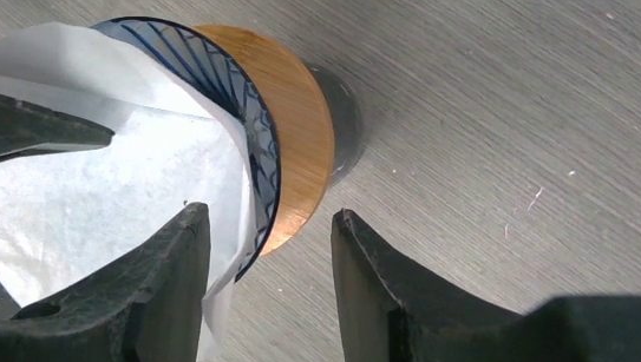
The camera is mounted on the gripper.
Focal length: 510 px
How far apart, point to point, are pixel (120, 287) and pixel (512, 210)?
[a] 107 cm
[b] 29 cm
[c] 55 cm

b

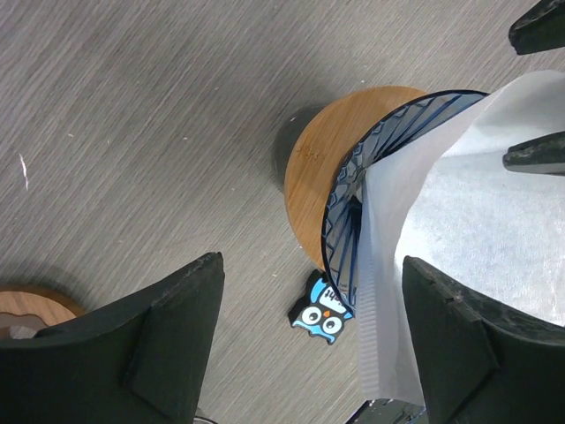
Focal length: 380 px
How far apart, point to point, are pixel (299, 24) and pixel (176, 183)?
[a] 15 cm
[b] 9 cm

a

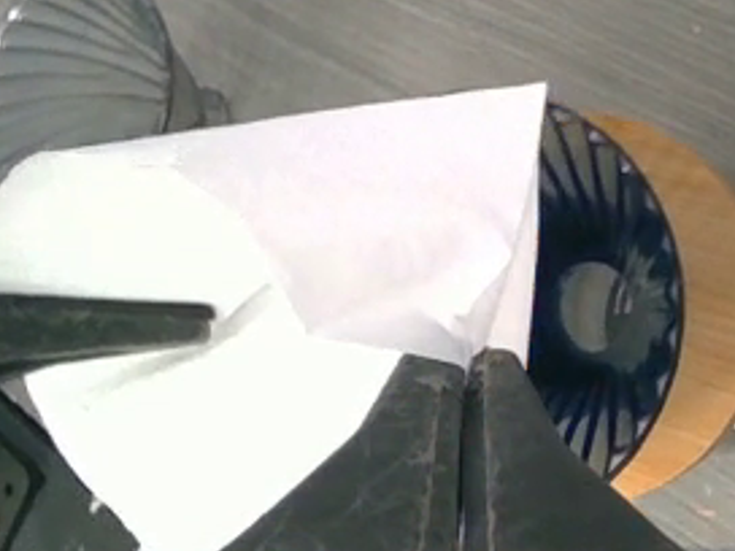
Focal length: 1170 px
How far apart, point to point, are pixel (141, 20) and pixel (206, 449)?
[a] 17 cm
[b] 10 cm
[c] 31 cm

c

